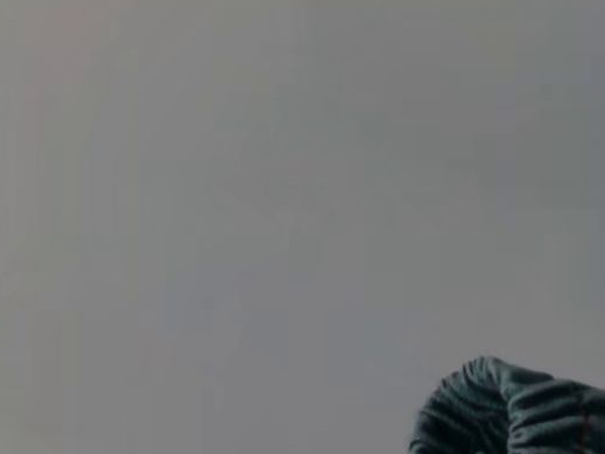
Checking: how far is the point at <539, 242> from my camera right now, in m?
Approx. 0.371 m.
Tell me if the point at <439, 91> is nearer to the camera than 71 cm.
Yes.
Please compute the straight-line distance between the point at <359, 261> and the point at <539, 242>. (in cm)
Approx. 9.6 cm.
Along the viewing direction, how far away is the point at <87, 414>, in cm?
Approx. 56.0 cm.
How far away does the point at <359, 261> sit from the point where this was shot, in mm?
Approx. 401 mm.
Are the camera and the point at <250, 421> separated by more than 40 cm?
Yes.
